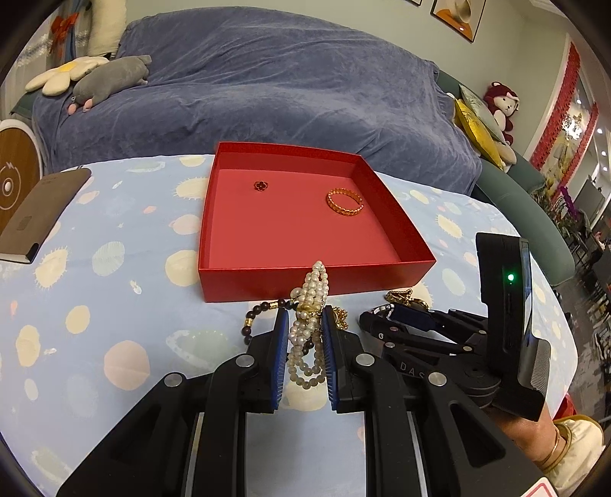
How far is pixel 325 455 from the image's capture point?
135 mm

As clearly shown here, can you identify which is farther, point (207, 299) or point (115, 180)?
point (115, 180)

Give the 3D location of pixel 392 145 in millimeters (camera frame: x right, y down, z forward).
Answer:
(350, -458, 848)

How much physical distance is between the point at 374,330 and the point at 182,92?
39.20 inches

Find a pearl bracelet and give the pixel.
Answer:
(308, 325)

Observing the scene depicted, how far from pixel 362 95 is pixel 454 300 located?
1.132 meters

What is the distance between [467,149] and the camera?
102.5 centimetres

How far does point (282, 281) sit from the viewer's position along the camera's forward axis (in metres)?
0.198

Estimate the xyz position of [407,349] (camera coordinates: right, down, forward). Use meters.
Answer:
(0.068, 0.062, 0.141)

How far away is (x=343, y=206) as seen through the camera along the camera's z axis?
1.142 feet

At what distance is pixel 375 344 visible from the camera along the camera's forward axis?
8.25 inches

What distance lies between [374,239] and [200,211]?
233 millimetres

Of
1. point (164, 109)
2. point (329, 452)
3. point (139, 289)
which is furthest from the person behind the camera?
point (164, 109)

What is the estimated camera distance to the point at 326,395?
6.70 inches

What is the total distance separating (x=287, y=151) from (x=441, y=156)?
0.931 meters

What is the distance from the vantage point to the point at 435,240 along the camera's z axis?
13.96 inches

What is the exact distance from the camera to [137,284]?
0.190 meters

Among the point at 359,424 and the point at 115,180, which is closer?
the point at 359,424
